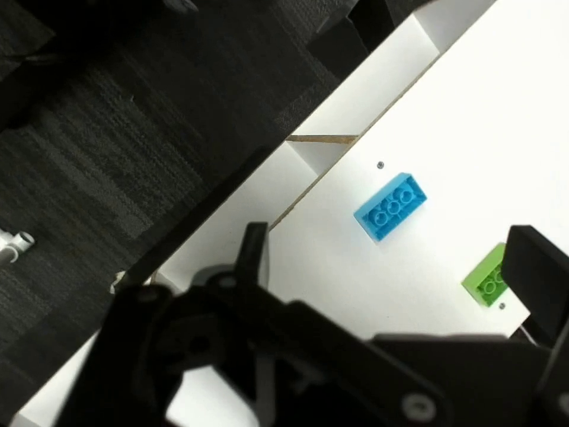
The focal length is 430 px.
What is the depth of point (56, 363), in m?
1.152
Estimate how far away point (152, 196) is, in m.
1.132
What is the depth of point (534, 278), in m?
0.140
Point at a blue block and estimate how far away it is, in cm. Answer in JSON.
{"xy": [391, 207], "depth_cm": 42.1}
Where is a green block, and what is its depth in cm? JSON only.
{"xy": [485, 276], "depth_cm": 46.1}
